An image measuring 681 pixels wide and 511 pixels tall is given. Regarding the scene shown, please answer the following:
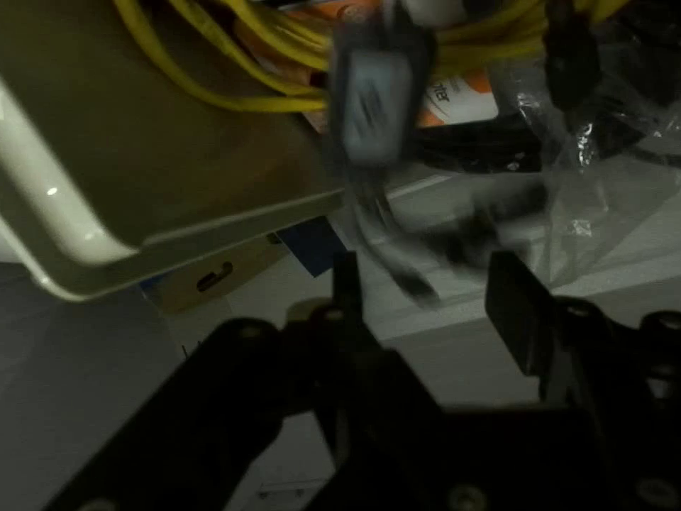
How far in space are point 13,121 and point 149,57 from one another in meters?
0.068

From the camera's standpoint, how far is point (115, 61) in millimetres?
167

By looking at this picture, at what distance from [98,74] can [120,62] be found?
0.015 m

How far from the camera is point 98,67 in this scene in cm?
15.8

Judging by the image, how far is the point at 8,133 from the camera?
125 mm

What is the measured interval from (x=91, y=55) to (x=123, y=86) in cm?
1.2

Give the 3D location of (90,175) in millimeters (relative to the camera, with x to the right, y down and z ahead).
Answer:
(-64, -20, 136)

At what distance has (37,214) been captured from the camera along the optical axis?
0.130 meters

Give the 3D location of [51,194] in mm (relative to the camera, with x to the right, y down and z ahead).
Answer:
(-70, -15, 129)

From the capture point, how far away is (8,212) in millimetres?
125

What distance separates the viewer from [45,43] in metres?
0.143

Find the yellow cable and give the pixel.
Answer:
(260,103)

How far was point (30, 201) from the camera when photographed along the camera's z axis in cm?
13.0

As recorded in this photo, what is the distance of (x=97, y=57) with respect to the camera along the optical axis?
0.524ft
